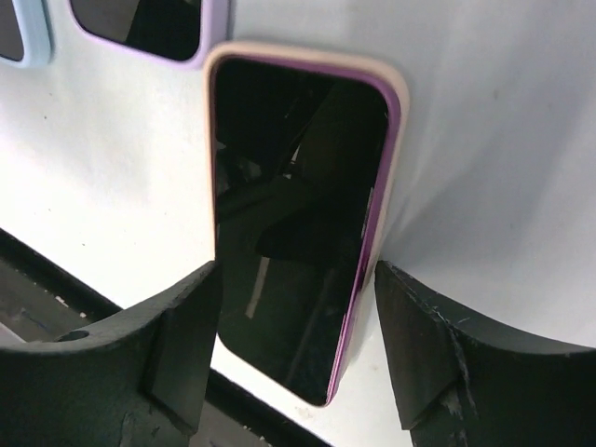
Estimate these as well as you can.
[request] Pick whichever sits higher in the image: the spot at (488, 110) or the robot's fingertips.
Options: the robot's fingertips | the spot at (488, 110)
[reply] the spot at (488, 110)
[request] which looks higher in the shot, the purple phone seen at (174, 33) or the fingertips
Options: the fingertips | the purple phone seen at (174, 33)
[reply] the purple phone seen at (174, 33)
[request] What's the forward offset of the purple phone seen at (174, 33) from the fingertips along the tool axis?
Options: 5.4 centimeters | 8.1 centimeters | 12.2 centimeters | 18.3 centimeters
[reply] 5.4 centimeters
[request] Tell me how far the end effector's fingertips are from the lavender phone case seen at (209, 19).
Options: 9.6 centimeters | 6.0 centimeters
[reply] 9.6 centimeters
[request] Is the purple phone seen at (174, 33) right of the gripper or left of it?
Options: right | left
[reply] left
